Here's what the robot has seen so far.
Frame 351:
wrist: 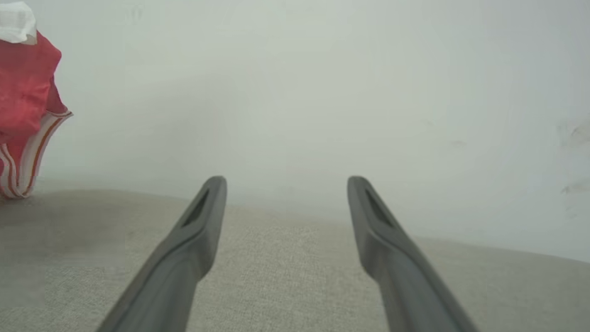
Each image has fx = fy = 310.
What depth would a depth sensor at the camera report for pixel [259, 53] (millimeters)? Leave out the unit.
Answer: 507
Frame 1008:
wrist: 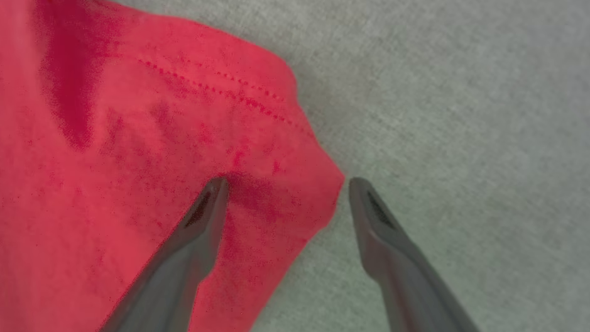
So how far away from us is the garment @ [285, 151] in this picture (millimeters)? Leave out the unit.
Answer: 111
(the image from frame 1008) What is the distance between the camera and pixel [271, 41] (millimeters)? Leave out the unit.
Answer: 108
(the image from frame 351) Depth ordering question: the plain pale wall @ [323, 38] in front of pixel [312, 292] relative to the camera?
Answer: no
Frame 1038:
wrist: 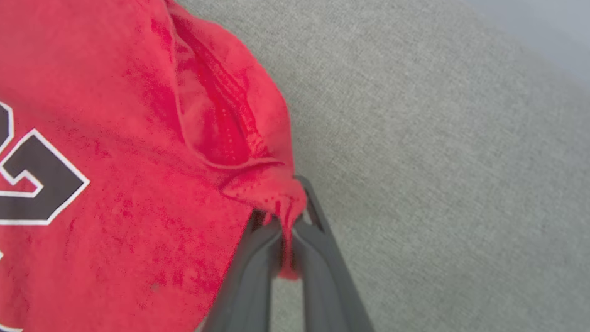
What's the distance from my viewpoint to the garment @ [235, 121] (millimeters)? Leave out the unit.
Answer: 167
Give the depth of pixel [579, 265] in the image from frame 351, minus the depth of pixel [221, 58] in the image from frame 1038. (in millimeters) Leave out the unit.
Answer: 186
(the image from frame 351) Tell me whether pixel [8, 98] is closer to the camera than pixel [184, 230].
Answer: no
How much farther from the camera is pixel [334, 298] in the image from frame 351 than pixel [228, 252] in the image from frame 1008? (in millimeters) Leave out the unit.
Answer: 148
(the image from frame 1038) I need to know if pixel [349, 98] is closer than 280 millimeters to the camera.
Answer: yes
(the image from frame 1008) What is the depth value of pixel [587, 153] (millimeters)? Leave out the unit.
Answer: 129
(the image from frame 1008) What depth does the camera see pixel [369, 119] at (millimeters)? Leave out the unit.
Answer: 115
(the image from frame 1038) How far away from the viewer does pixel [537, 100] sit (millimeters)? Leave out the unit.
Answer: 210
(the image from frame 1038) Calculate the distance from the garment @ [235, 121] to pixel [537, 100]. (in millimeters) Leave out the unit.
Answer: 203
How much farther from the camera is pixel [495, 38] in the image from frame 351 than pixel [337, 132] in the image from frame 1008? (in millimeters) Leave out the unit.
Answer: 326
